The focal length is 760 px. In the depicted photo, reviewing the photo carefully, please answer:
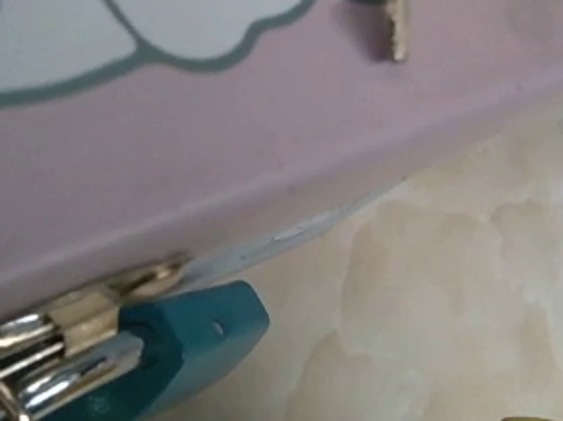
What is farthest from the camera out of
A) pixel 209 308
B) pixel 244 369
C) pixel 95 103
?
pixel 244 369

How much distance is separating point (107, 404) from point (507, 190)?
0.391 ft

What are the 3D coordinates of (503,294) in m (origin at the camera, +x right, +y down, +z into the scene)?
(0.046, 0.017, 0.160)

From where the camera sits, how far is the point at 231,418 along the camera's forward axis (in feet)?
0.391

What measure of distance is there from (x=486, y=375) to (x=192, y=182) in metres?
0.117

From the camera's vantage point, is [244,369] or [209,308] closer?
[209,308]

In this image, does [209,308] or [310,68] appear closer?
[310,68]

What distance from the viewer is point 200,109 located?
0.155 feet

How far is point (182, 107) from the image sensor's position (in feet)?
0.153

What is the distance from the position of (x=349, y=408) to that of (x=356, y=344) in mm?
11

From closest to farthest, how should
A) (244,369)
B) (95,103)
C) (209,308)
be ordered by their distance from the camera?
(95,103)
(209,308)
(244,369)

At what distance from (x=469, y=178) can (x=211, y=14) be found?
0.415 ft

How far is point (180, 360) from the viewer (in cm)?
7.7

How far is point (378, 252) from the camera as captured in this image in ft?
0.481

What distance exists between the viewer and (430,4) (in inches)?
2.35

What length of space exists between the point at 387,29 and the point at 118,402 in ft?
0.155

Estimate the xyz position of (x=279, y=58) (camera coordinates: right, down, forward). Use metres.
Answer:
(0.000, -0.010, 0.051)

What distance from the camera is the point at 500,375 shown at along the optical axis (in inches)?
5.93

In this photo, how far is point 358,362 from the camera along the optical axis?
135 mm

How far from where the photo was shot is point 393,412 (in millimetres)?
135

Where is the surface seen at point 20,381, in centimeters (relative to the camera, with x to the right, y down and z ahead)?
(-2.2, 1.4, 6.4)

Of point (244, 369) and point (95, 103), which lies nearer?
point (95, 103)
